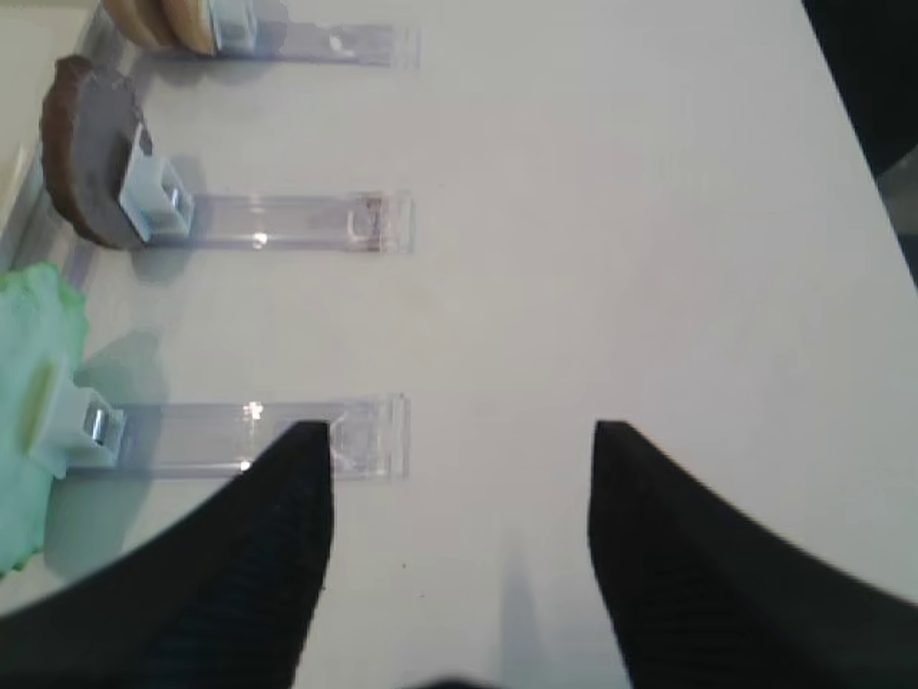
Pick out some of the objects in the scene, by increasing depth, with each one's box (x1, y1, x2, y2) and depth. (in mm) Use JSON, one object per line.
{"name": "brown cookie", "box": [40, 56, 152, 248], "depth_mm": 314}
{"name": "clear plastic slide holder", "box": [67, 395, 410, 479], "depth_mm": 326}
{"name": "clear plastic slide holder", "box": [151, 192, 415, 253], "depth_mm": 388}
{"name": "clear plastic slide holder", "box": [217, 20, 420, 69], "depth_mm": 462}

